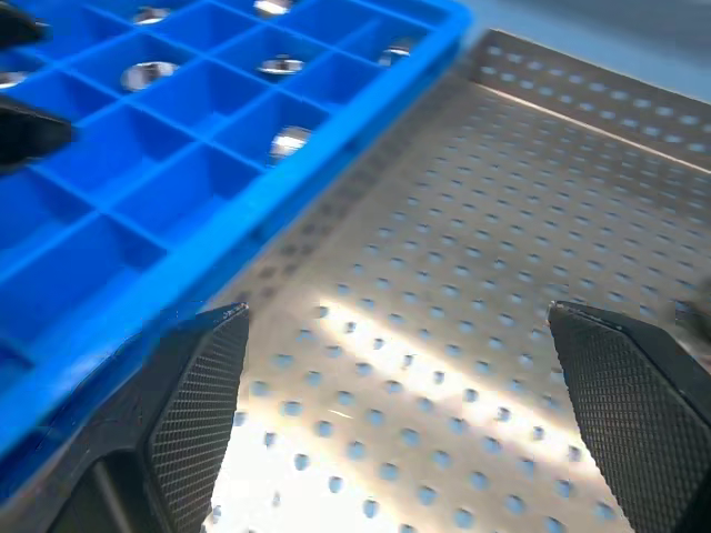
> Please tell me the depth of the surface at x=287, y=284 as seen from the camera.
~22.5 centimeters
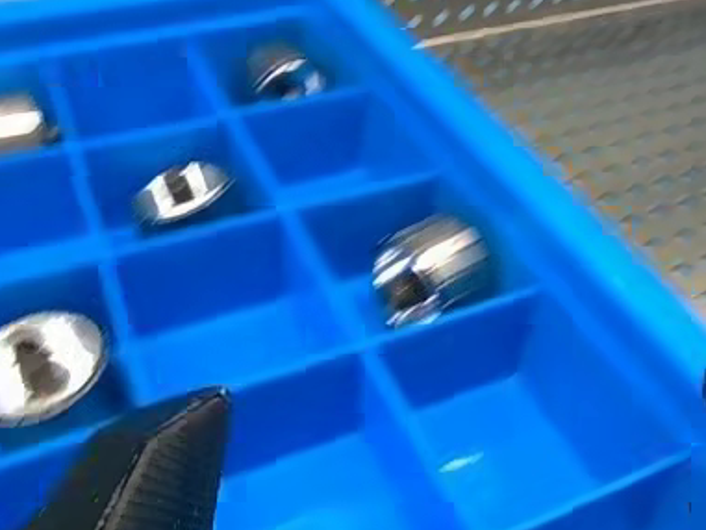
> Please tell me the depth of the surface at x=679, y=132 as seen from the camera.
~33.0 centimeters
